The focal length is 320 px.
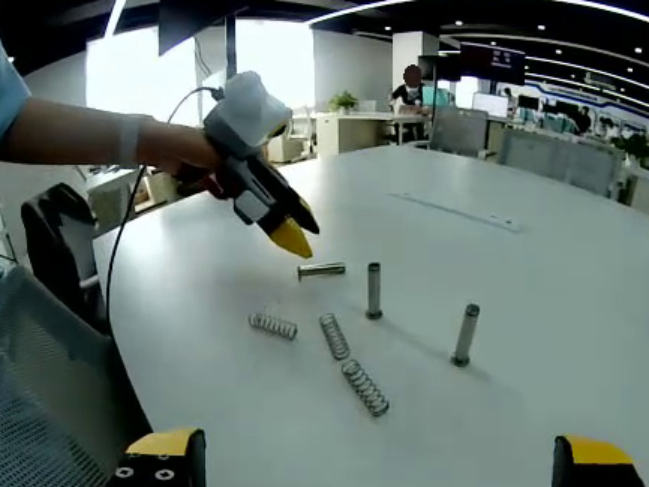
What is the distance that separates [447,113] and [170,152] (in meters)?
2.501

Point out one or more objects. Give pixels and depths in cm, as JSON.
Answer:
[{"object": "springs", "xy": [334, 334], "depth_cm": 28.0}]

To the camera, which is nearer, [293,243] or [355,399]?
[355,399]

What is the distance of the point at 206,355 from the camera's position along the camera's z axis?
27.8 cm

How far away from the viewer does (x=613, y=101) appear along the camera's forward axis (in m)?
3.668

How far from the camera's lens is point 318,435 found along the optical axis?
0.645ft

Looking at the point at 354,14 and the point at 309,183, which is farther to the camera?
the point at 354,14

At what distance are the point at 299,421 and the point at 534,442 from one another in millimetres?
178

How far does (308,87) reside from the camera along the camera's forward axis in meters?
4.796

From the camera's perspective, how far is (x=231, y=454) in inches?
7.24

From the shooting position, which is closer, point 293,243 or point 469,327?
point 469,327

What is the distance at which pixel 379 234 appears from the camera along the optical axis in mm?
486

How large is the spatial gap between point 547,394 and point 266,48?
207.11 inches

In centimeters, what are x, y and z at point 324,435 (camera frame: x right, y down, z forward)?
(-0.4, 13.4, 19.6)

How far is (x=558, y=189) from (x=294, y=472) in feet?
3.150

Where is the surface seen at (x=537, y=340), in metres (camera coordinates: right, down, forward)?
(0.208, 0.091, 0.251)

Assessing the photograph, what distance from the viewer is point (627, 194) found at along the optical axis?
5.532ft

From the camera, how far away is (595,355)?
0.709 ft
